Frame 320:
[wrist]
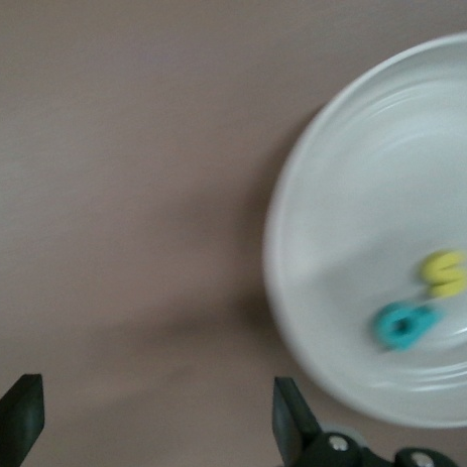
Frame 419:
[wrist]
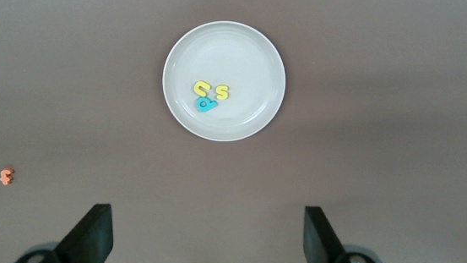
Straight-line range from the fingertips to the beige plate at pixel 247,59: 390 mm.
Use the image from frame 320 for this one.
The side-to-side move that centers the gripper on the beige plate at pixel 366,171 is 106 mm to the right.
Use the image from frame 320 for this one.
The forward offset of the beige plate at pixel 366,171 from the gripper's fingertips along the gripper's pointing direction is 51 mm.
